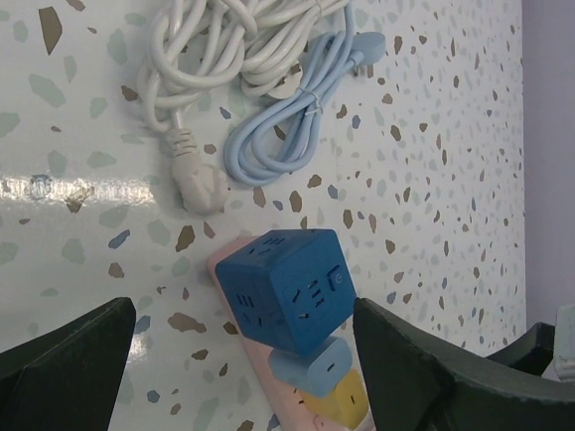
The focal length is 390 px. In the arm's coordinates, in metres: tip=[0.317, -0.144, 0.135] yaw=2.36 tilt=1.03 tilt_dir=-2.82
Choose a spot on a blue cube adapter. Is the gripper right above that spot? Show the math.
Blue cube adapter: pixel (282, 288)
Where the gripper would land: (130, 284)
Error right in the image ≈ 0.054 m
Error up in the image ≈ 0.001 m
Image right, in the arm's axes = (cos(yaw), sin(yaw)) = (cos(2.36), sin(2.36)) = (-0.710, 0.704)
Image up, in the arm's axes = (-sin(yaw), cos(yaw)) = (-0.704, -0.710)
Move = error right * image right + error up * image up = 0.054 * (-0.710, 0.704) + 0.001 * (-0.704, -0.710) = (-0.039, 0.037) m
Goal = tip + move = (0.317, -0.144) + (-0.039, 0.037) = (0.278, -0.107) m
Distance to move = sqrt((-0.039)^2 + 0.037^2) = 0.054 m
Lined up (within 0.02 m)? 0.054 >= 0.02, so no
